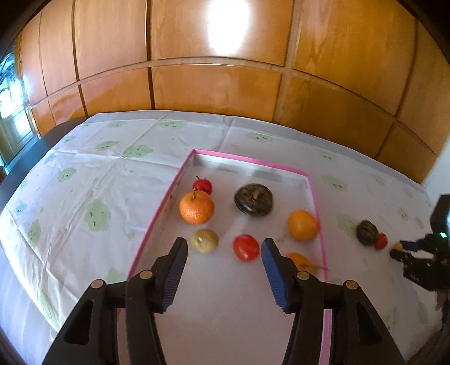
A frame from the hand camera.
> Which 3D move takes the pink-rimmed tray at <166, 202> to the dark brown bulb-like fruit at <254, 200>, stated as camera left/right, up/down and forward/back distances? Roughly is fine.
Right 10 cm, up 0 cm, forward 1 cm
> Is the dark brown bulb-like fruit at <254, 200> too wide to fit between gripper fingers opened all the way to 7 cm? Answer yes or no.
No
